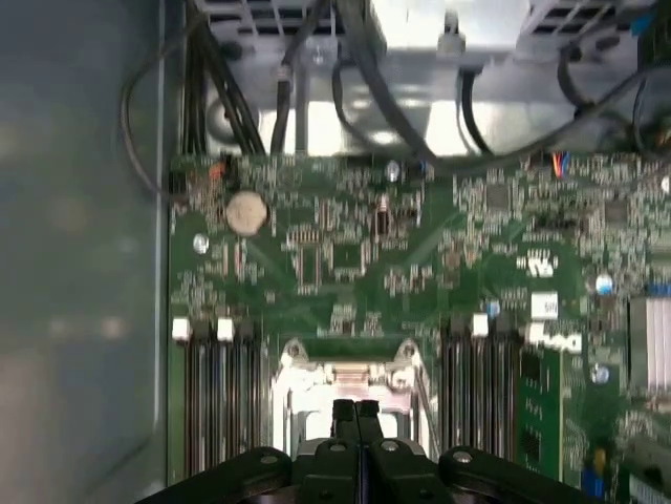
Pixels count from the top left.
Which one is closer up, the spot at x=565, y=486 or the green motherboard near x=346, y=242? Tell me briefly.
The spot at x=565, y=486 is closer.
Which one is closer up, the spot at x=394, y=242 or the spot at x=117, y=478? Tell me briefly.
The spot at x=117, y=478 is closer.
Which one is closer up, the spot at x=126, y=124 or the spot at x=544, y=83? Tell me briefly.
The spot at x=126, y=124 is closer.
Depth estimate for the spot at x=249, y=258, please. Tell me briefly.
The depth is 8.1 in.
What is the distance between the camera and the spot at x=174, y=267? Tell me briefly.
8.1 in, roughly.
